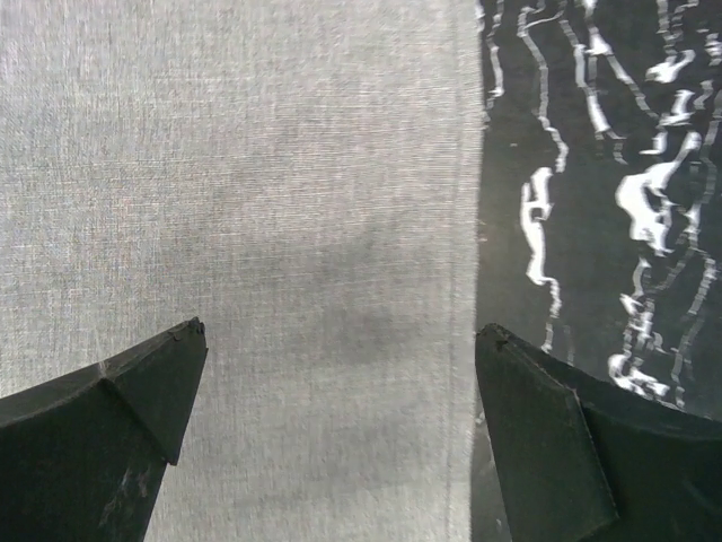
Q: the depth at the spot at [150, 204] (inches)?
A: 8.0 inches
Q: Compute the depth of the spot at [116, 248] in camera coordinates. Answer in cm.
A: 20.4 centimetres
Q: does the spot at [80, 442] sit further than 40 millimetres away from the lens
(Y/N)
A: Y
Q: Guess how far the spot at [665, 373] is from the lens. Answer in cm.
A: 22.7 centimetres
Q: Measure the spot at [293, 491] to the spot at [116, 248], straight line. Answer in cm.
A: 12.9 centimetres
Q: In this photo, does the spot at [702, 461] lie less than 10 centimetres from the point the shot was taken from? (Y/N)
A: Y
